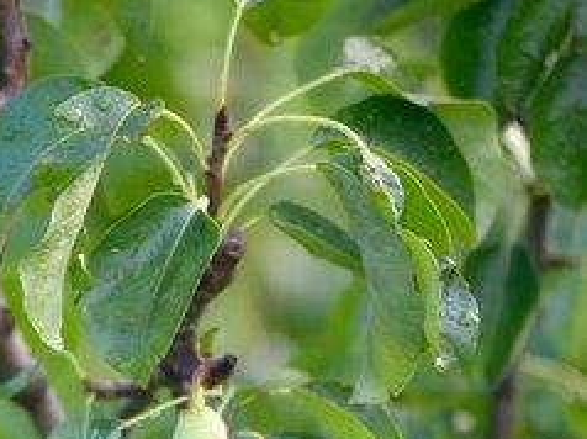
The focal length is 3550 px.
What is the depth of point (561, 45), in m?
1.288
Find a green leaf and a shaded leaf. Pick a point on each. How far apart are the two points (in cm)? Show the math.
Green leaf: at (70, 210), depth ≈ 112.1 cm
Shaded leaf: at (381, 289), depth ≈ 112.8 cm
Offset across the image ≈ 10.2 cm
Depth offset = 112.8 - 112.1 = 0.7 cm
Straight-line distance = √(offset across the image² + depth offset²) = √(10.2² + 0.7²) = 10.2 cm
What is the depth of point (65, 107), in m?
1.119
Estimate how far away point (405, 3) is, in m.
1.421
